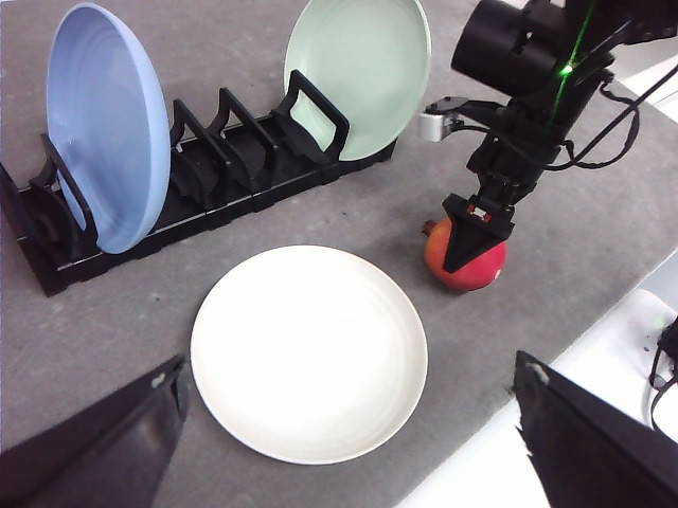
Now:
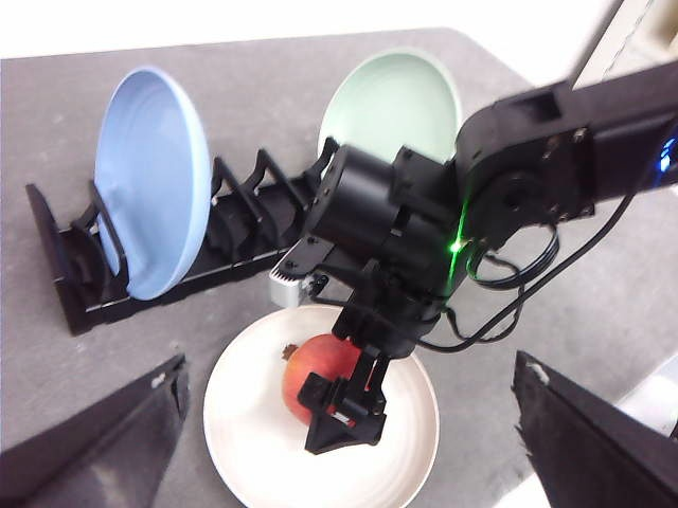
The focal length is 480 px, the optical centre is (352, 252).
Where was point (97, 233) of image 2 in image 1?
[60, 190]
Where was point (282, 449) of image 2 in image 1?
[274, 388]
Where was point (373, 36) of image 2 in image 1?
out of view
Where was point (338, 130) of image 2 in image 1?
[303, 63]
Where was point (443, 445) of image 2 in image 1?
[433, 370]
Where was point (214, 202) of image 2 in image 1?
[179, 149]
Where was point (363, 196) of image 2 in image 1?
moved
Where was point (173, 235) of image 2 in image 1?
[137, 184]
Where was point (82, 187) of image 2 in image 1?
[37, 144]
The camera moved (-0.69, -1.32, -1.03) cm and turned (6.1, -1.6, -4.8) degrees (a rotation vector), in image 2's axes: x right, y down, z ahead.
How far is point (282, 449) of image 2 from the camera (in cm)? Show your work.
Same point in image 1: (274, 388)
Lens distortion: small
Without the rotation = (274, 388) rotated by (-6.1, 1.6, 4.8) degrees = (272, 438)
Parallax in y = 438 - 449 = -11 px
Pixels from centre = 438 - 252 = 186 px
Depth = (focal length * move down - pixels from centre * move ahead) / parallax = (480 * (-1.32) - 186 * (-1.03)) / (-11) = (-633.6 - (-191.58)) / (-11) = -442.02 / (-11) = 40.2 cm
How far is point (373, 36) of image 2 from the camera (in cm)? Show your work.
Same point in image 1: out of view, so can't triangulate
Depth by eye: about 99.4 cm
